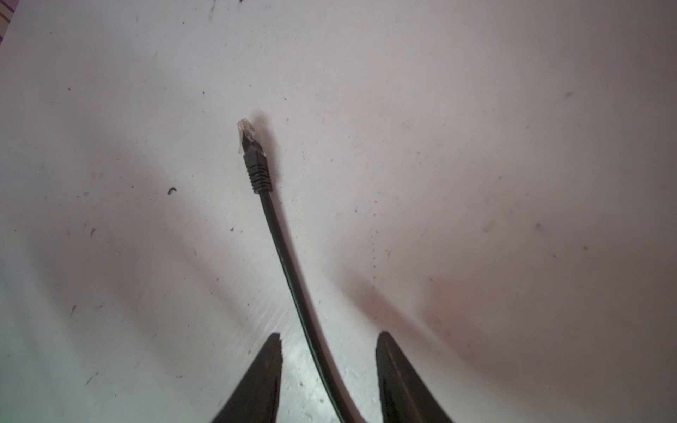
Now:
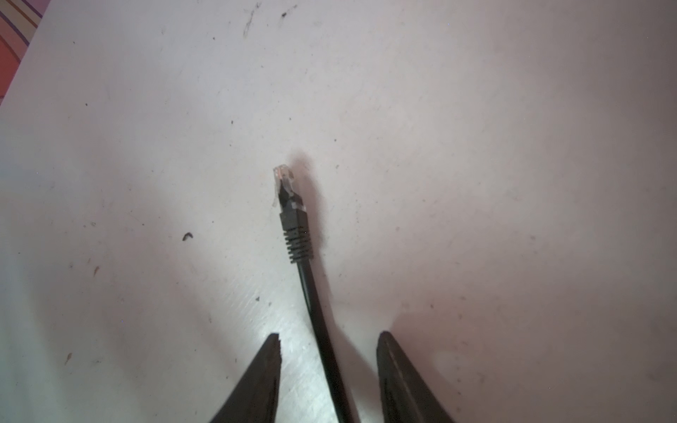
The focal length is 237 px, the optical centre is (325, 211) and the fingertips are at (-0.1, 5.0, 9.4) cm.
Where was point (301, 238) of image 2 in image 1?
[260, 172]
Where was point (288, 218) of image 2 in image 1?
[250, 158]
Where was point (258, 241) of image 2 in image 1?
[230, 184]
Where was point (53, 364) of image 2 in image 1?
[60, 317]
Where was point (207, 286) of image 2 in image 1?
[190, 227]
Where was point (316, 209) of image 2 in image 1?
[273, 154]
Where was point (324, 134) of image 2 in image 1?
[277, 95]
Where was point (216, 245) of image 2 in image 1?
[196, 194]
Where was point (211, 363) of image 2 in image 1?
[198, 285]
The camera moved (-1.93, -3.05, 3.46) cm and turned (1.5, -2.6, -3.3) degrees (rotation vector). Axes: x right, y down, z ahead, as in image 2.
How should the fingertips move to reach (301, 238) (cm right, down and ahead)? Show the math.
Same point in image 1: (260, 172)
Lens distortion: small, but non-square pixels can throw off triangulation
Estimated depth: about 10.6 cm
Right of the camera = (x - centre x) * depth / focal length = (301 - 325) * 10.6 / 237 = -1.1 cm
Down from the camera = (y - centre y) * depth / focal length = (238 - 211) * 10.6 / 237 = 1.2 cm
From the fingertips = (right, down, depth) - fingertips = (-1.1, 1.2, 10.6) - (-0.1, 5.0, 9.4) = (-1.0, -3.8, 1.2) cm
Would closing now pinch that exact spot? no
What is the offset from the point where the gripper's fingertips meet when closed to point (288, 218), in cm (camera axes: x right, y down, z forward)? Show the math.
Same point in image 1: (250, 158)
Lens distortion: small, but non-square pixels can throw off triangulation
Estimated depth: about 10.7 cm
Right of the camera = (x - centre x) * depth / focal length = (288 - 325) * 10.7 / 237 = -1.7 cm
Down from the camera = (y - centre y) * depth / focal length = (218 - 211) * 10.7 / 237 = 0.3 cm
From the fingertips = (right, down, depth) - fingertips = (-1.7, 0.3, 10.7) - (-0.1, 5.0, 9.4) = (-1.6, -4.7, 1.3) cm
Would closing now pinch that exact spot? no
